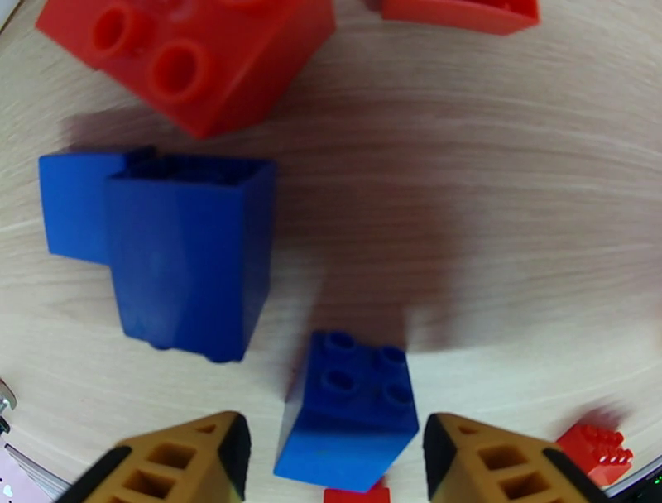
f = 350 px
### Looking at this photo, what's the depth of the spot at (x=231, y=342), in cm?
6.9

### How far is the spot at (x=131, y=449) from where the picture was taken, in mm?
62

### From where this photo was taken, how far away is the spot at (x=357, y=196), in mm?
87

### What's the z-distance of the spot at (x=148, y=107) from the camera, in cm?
7.8

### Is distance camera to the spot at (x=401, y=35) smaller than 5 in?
Yep.

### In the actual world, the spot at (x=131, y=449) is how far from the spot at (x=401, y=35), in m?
0.120

